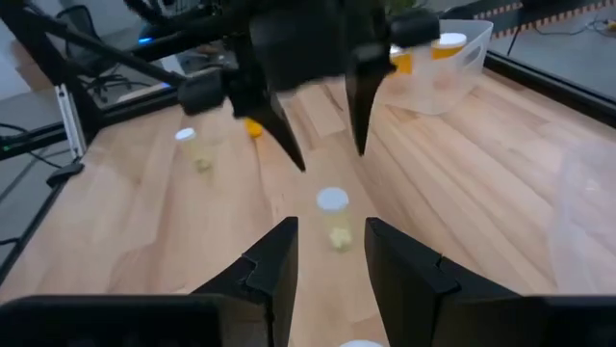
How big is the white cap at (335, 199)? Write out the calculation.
Real span ~ 2.6 cm
Edge pixels: (317, 199), (347, 199)
Span in the image = 347 - 317 = 30 px
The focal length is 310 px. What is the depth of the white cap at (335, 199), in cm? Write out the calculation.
Distance = focal length * real span / span in the image = 310 * 2.6 / 30 = 26.9 cm
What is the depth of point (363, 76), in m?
0.214
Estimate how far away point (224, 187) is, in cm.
41.3
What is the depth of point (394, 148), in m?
0.395
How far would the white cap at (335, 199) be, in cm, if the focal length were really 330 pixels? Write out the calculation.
Distance = focal length * real span / span in the image = 330 * 2.6 / 30 = 28.6 cm
